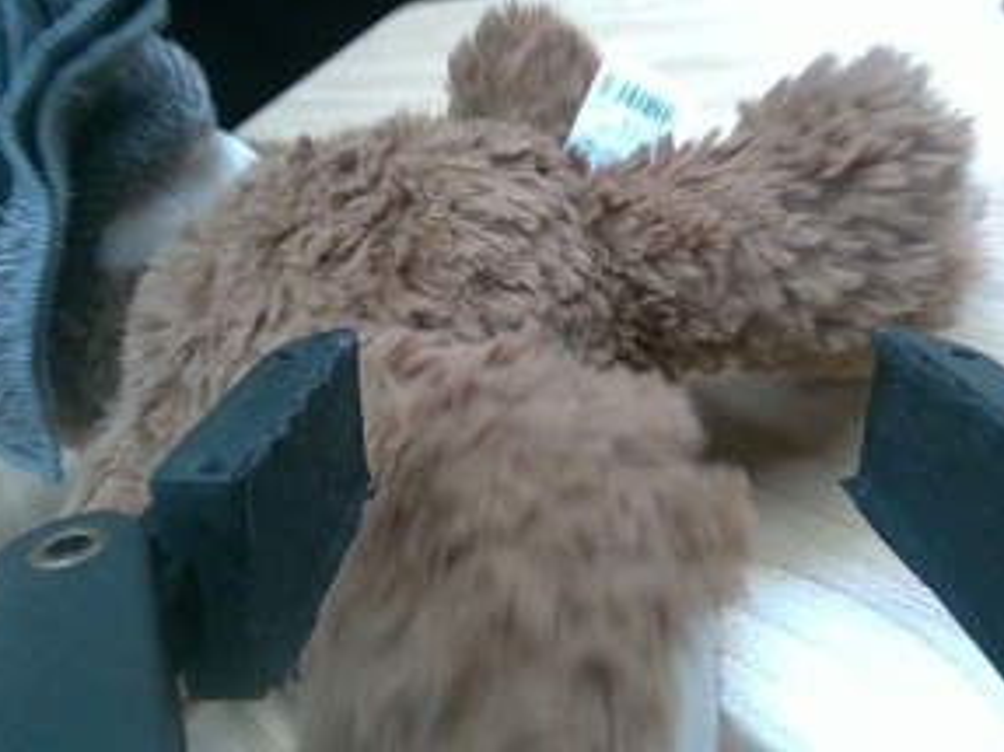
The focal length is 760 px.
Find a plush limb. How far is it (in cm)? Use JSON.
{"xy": [781, 232], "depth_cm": 17.1}
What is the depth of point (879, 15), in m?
0.356
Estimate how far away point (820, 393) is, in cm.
21.2
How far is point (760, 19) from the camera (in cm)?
40.1
